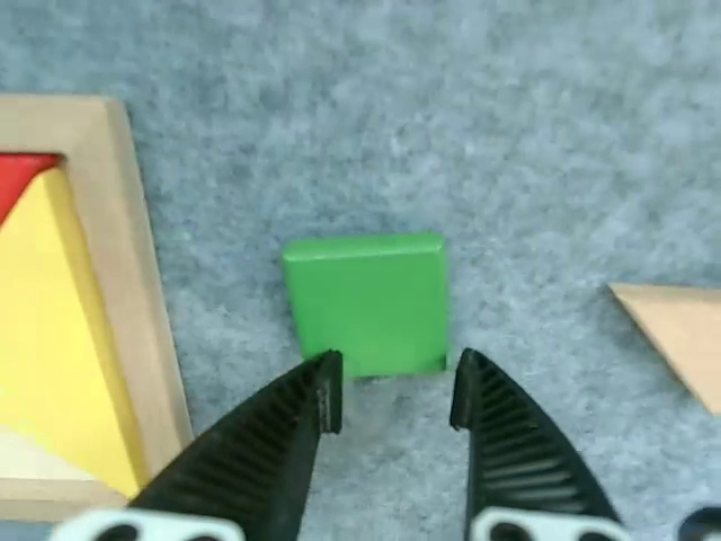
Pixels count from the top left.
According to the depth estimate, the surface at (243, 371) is 5.3 in from the camera.
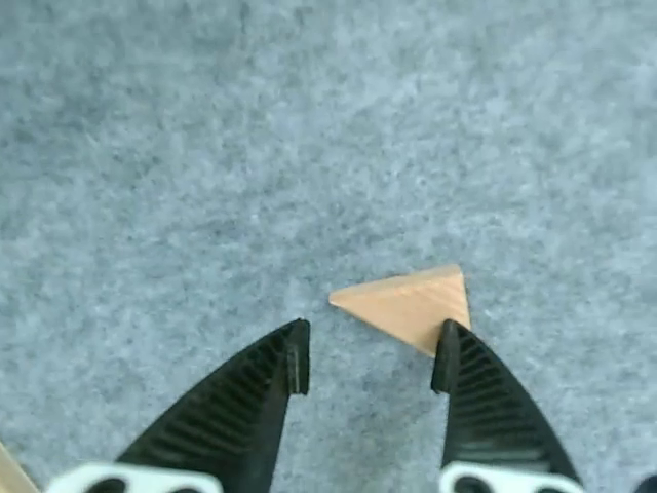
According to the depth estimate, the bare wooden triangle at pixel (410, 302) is 4.3 in from the camera.
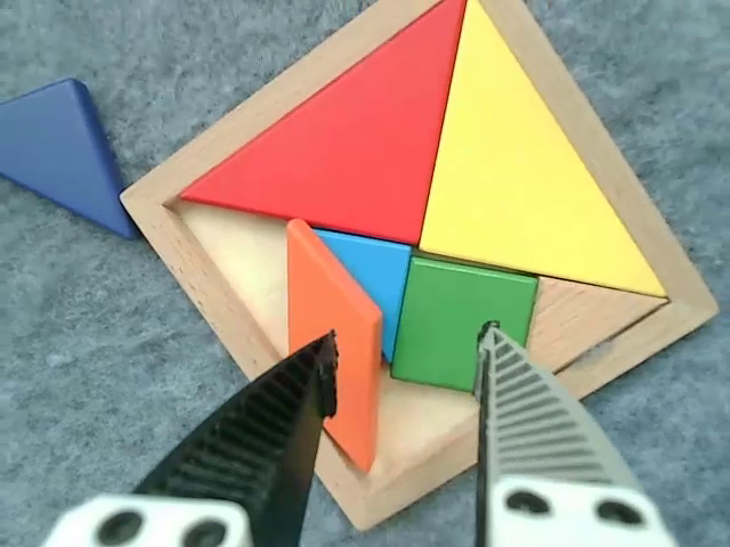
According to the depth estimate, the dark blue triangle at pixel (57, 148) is 5.6 in from the camera.
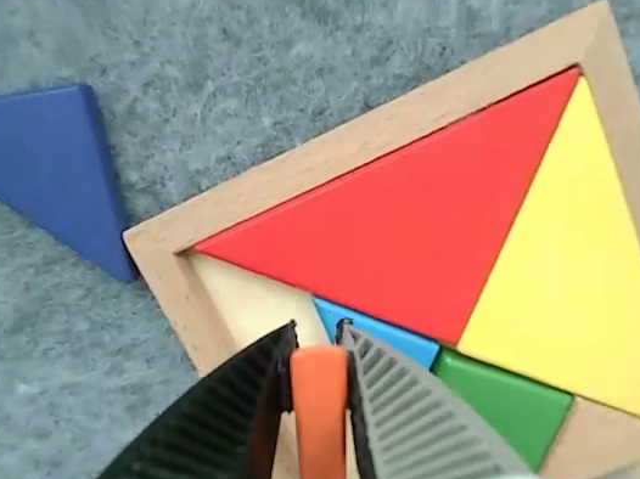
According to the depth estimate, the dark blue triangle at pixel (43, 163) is 5.0 in from the camera.
